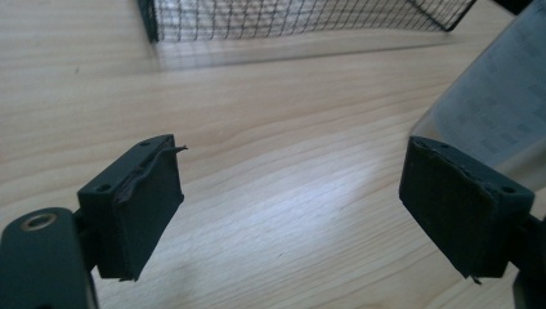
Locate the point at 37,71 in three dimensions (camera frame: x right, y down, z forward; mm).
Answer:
(-160, -57, 188)

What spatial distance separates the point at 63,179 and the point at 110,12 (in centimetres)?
16.6

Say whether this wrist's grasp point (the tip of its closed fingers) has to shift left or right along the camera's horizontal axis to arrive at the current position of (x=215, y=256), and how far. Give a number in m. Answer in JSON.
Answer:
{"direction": "left", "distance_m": 0.039}

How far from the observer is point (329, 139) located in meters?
0.207

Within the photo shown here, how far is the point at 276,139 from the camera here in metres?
0.196

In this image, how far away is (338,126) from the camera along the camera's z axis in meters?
0.216

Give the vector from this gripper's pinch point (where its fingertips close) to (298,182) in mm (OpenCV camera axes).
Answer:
(6, 16, 68)

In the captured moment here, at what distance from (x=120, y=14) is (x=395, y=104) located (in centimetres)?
25.5

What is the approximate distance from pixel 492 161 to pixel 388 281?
95 mm

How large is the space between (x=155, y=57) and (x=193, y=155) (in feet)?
0.325

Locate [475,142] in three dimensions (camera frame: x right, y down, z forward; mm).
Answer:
(123, -8, 168)

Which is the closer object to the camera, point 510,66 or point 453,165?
point 453,165

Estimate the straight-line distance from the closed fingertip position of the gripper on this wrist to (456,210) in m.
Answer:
0.055

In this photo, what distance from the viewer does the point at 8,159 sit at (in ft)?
0.493

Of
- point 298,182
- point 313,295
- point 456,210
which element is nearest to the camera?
point 456,210

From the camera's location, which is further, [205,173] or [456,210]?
[205,173]

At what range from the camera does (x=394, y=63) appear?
289mm

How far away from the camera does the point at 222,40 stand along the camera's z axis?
0.817 feet

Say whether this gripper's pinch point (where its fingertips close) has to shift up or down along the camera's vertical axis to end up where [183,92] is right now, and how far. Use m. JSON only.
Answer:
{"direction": "up", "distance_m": 0.048}

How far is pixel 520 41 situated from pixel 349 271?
0.492 feet

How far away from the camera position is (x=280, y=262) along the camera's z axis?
148 millimetres

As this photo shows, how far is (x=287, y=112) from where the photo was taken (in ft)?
0.701

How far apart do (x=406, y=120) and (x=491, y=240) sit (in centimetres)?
18.9

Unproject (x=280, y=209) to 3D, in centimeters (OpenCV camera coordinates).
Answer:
(0.4, 3.2, 16.6)

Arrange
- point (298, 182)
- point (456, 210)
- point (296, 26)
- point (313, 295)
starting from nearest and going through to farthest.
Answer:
point (456, 210)
point (313, 295)
point (298, 182)
point (296, 26)

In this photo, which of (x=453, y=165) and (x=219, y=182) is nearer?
(x=453, y=165)

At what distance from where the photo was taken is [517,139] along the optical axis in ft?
0.498
